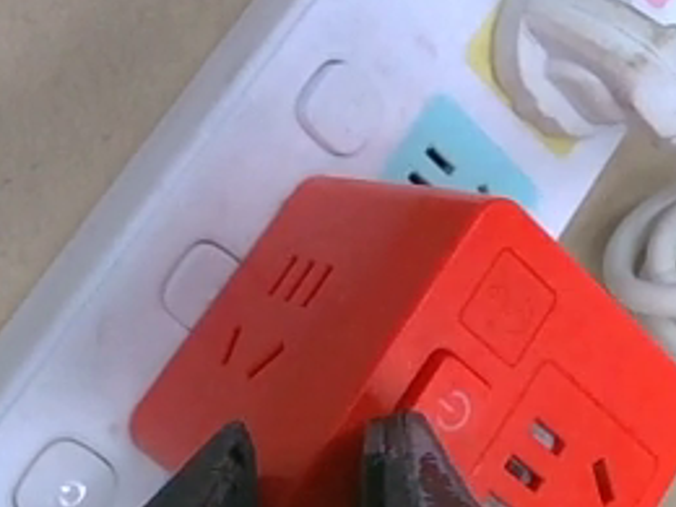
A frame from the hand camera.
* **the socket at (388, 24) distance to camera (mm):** 215
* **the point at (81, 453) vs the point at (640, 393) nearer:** point at (640, 393)
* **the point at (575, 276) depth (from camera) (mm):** 161
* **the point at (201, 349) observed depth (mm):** 193
